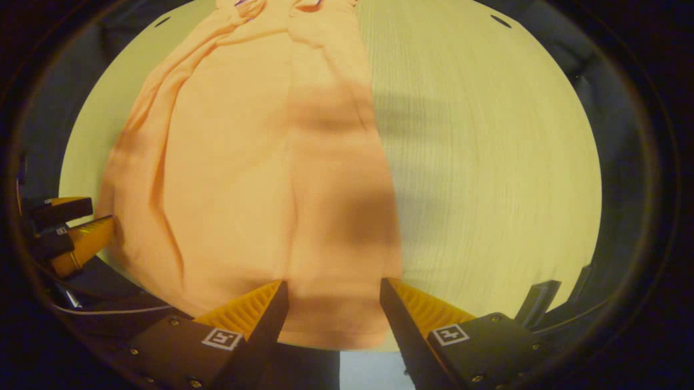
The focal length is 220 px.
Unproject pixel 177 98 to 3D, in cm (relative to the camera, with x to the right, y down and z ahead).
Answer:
(-16.8, -11.1, 14.1)

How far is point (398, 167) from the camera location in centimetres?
15.3

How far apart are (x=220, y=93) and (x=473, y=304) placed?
0.32 m

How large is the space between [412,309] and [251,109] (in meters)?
0.20

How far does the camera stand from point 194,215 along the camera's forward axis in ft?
0.46

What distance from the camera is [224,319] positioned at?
79 millimetres

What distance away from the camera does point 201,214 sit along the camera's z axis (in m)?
0.14

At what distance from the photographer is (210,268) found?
0.14 m

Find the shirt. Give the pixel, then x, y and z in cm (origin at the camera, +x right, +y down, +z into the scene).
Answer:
[251, 168], at (-7.0, -2.2, 14.5)

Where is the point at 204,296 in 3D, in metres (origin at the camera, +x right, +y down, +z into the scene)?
(-0.120, 0.100, 0.132)

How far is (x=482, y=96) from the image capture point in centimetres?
16.1

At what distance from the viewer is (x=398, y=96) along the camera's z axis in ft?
0.52

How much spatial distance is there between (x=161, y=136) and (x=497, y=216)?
31.3cm

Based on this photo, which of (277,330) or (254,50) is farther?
(254,50)

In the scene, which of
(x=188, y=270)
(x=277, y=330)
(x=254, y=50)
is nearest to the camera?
(x=277, y=330)

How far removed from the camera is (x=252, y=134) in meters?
0.15

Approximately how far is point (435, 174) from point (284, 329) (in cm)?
18.8

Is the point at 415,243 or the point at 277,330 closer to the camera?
the point at 277,330
